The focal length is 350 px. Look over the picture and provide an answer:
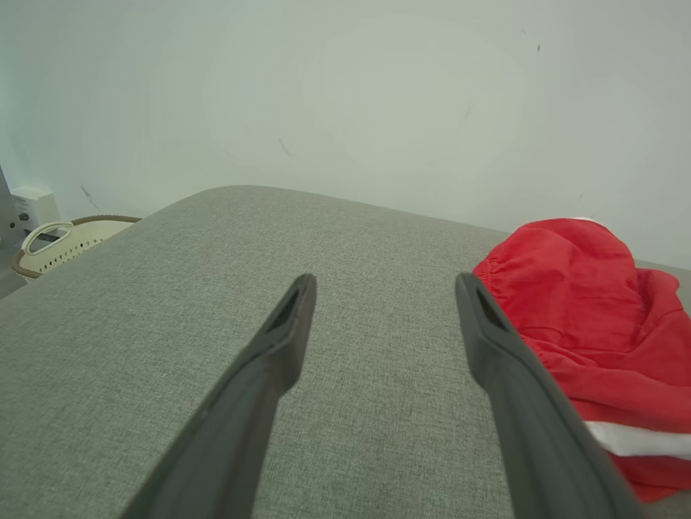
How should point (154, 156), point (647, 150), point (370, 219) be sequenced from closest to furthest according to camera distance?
point (370, 219) < point (647, 150) < point (154, 156)

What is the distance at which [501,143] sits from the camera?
1.759ft

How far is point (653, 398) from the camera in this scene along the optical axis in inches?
6.17

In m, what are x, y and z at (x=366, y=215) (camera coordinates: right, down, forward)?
(0.024, -0.054, 0.424)

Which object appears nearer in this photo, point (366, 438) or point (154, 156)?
point (366, 438)

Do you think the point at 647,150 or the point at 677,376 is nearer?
the point at 677,376

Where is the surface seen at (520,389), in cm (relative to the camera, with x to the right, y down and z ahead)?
(3.4, 2.6, 6.6)

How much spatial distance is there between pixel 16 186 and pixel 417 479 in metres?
0.987

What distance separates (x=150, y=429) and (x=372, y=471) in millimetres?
117

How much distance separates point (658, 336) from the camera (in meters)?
0.204

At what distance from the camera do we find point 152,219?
39.4 cm

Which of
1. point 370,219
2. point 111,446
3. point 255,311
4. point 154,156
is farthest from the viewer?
point 154,156

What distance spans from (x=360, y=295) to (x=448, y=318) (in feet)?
0.230

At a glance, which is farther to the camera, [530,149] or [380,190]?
[380,190]

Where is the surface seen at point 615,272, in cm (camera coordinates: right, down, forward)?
(21.8, 1.1, 26.3)

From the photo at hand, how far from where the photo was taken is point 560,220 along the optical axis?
1.013ft

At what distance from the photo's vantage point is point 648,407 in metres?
0.155

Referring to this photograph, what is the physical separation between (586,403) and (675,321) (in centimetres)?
10.6

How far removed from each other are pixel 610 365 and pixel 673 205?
511mm

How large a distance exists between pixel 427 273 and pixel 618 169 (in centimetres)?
44.0

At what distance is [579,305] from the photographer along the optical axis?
24.6 cm

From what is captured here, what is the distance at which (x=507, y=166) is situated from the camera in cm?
54.9

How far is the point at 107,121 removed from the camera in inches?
26.70
